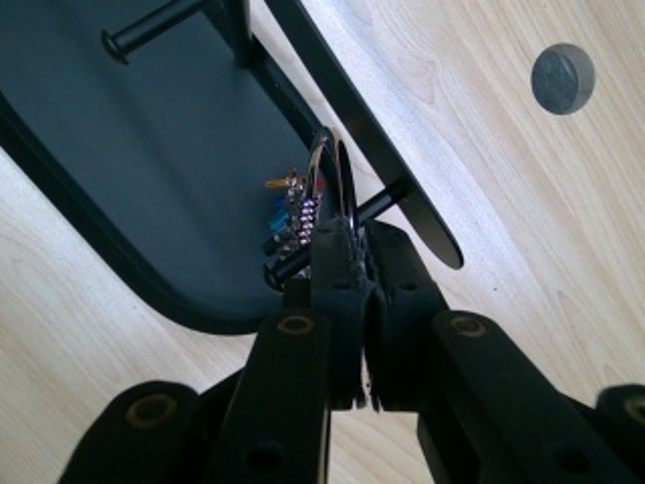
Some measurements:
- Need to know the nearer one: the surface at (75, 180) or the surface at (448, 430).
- The surface at (448, 430).
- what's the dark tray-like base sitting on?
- a light wood-grain surface
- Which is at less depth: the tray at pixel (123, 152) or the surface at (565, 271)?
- The tray at pixel (123, 152).
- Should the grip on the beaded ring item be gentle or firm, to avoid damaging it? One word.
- Gentle
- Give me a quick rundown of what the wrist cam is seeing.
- A black gripper is holding a shiny ring-shaped item with colourful beads or charms, next to a black post on a stand. Behind it is a dark tray-like base with rounded corners, resting on a light wood-grain surface. There's also a round dark hole or disc in the surface at the upper right.
